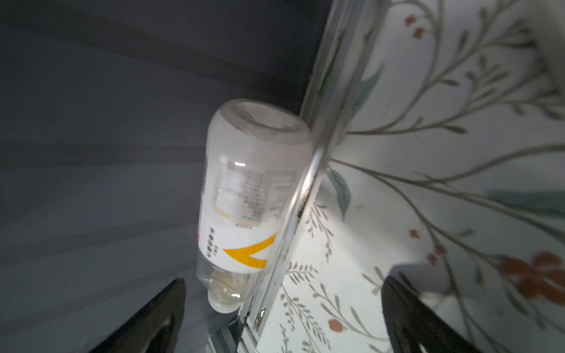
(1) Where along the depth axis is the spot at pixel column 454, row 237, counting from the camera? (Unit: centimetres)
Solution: 7.7 centimetres from the camera.
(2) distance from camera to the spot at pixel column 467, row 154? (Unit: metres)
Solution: Close to 0.072 metres.
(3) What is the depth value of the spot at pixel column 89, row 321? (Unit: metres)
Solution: The depth is 0.154 metres.
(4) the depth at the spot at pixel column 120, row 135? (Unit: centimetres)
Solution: I'd say 11.1 centimetres.
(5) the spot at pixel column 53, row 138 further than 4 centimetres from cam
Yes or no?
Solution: yes
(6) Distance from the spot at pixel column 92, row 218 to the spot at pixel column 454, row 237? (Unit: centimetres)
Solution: It comes to 18.9 centimetres.
